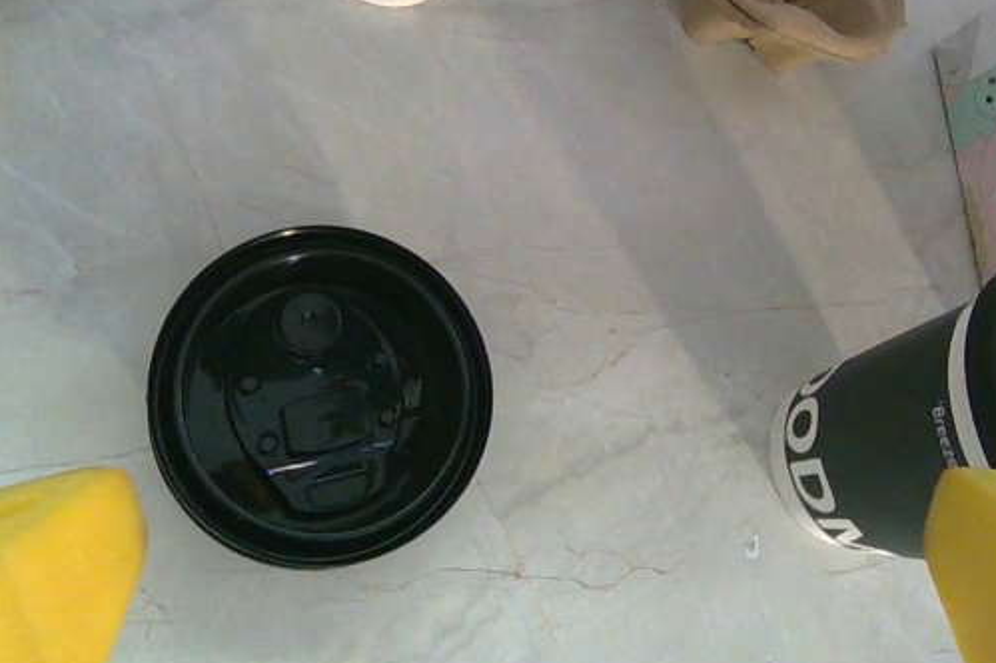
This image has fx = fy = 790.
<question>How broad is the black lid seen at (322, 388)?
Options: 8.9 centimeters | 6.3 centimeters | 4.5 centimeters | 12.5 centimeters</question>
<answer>8.9 centimeters</answer>
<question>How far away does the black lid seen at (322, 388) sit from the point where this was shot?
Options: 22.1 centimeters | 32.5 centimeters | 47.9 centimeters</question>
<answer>22.1 centimeters</answer>
